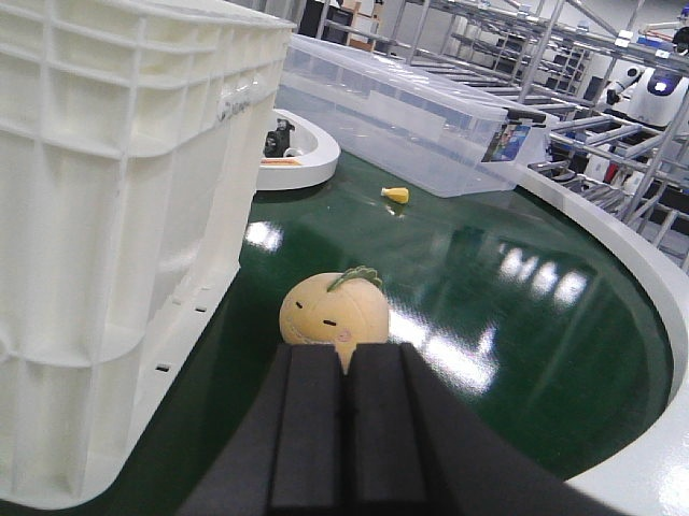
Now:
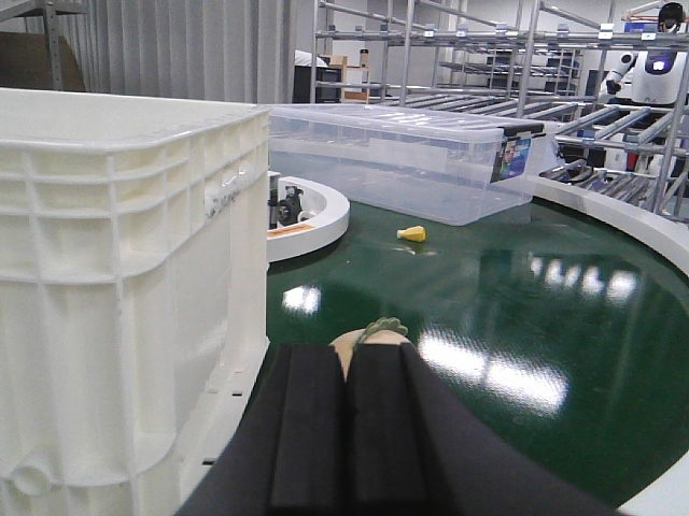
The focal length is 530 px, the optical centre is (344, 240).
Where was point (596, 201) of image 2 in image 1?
[576, 202]
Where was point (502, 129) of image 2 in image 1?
[506, 110]
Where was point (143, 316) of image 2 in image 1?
[137, 204]
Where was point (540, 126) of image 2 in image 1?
[543, 116]
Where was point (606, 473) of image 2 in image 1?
[539, 454]
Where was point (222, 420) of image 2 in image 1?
[181, 332]
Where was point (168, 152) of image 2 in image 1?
[198, 34]
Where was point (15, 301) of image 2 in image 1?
[6, 155]
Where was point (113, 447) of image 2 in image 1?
[80, 331]
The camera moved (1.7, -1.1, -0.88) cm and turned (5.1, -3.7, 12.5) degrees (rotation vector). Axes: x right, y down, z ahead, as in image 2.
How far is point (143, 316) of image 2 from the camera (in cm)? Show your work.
Match in image 1: (137, 204)
Lens distortion: small
Corrected for the turn = (137, 204) rotated by (-5.1, 3.7, -12.5) degrees = (177, 292)
Disparity in x = 177 − 143 = 34 px
Pixels from centre = 177 − 344 = -167 px
Depth = (focal length × move right − pixels from centre × move ahead) / disparity = (530 × 1.7 − (-167) × (-0.88)) / 34 = (901 − 146.96) / 34 = 754.04 / 34 = 22.2 cm
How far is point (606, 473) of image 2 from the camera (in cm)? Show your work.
Match in image 1: (539, 454)
Lens distortion: small
Corrected for the turn = (539, 454) rotated by (-5.1, 3.7, -12.5) degrees = (637, 463)
Disparity in x = 637 − 606 = 31 px
Pixels from centre = 637 − 344 = 293 px
Depth = (focal length × move right − pixels from centre × move ahead) / disparity = (530 × 1.7 − 293 × (-0.88)) / 31 = (901 − (-257.84)) / 31 = 1158.84 / 31 = 37.4 cm
